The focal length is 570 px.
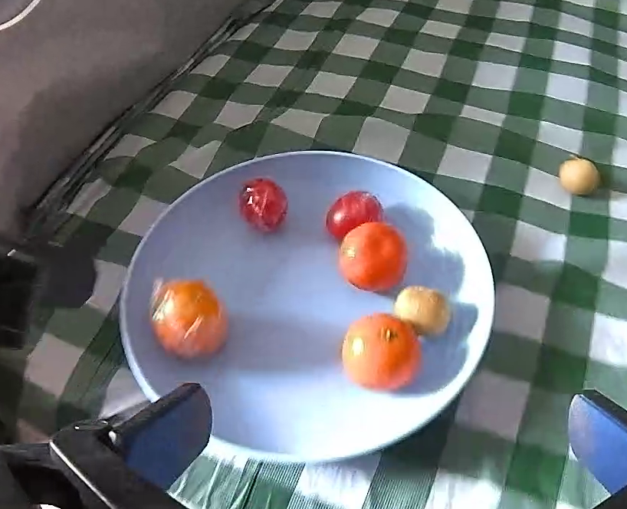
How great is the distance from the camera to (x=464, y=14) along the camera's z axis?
1.642 feet

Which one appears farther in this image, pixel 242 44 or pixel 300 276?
pixel 242 44

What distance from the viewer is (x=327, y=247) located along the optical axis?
33.4cm

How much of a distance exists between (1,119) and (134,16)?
0.14 meters

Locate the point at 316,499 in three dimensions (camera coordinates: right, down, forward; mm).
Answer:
(-1, 114, 251)

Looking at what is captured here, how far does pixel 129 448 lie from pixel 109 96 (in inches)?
13.67

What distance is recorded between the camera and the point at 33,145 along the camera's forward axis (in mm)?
328

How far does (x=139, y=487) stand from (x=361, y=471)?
0.654ft

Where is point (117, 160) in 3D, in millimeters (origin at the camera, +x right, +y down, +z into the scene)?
(-141, -66, 391)

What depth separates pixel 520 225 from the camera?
13.37 inches

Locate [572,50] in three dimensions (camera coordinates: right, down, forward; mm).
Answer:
(226, -184, 450)

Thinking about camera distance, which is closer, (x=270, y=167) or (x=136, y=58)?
(x=270, y=167)

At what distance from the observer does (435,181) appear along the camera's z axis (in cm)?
37.1

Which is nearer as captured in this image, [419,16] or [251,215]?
[251,215]

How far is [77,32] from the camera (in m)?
0.34

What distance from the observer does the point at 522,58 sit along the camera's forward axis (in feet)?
1.47

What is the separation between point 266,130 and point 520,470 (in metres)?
0.28

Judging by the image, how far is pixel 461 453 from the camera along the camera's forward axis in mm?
254

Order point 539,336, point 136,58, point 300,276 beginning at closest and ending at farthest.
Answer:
point 539,336
point 300,276
point 136,58

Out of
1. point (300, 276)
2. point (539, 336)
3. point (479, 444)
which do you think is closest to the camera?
point (479, 444)

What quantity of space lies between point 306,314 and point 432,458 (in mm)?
102

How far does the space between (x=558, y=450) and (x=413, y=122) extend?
9.92 inches

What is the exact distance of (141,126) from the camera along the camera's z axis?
16.61 inches
